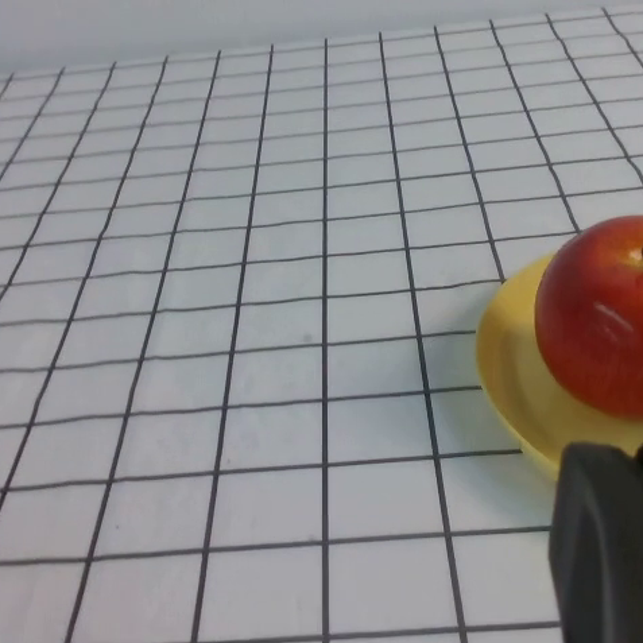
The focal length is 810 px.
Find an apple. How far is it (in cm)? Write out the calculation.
Position in the image: (642, 294)
Edges: (640, 216), (640, 418)
Size in the image = 418 - 216 = 202 px
Real size ≈ 8.0 cm
Distance from the camera = focal length · real size / size in the image = 810 · 8.0 / 202 = 32.1 cm
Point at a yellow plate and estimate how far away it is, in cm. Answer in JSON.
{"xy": [546, 418], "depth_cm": 35.1}
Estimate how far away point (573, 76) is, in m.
0.616
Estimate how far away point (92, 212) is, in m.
0.556
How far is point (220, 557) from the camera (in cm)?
32.3
